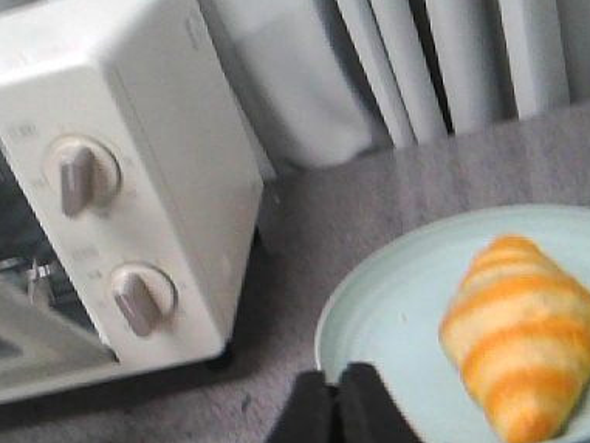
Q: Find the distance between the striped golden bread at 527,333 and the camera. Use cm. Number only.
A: 34.7
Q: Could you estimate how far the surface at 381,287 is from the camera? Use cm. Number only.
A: 47.4
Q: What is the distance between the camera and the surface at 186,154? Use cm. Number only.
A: 44.4
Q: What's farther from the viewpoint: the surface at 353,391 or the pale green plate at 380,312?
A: pale green plate at 380,312
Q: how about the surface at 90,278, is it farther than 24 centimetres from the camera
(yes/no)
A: yes
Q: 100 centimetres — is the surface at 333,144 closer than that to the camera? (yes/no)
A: yes
